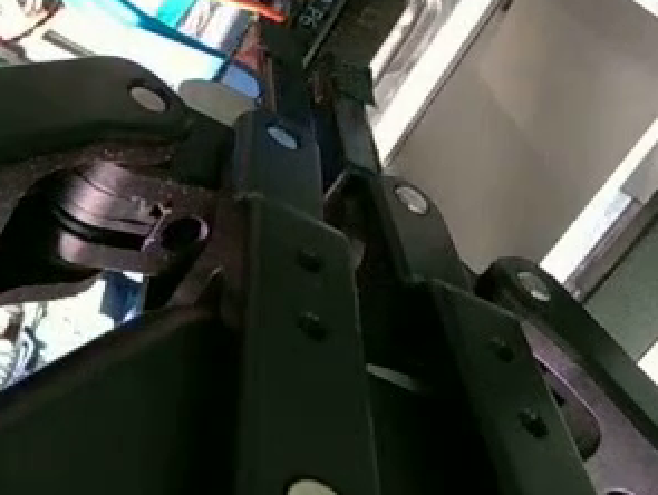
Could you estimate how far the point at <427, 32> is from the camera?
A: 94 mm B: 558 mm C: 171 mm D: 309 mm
C
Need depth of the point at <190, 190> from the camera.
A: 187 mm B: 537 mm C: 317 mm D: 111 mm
D
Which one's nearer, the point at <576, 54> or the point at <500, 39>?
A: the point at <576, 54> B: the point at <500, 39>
A
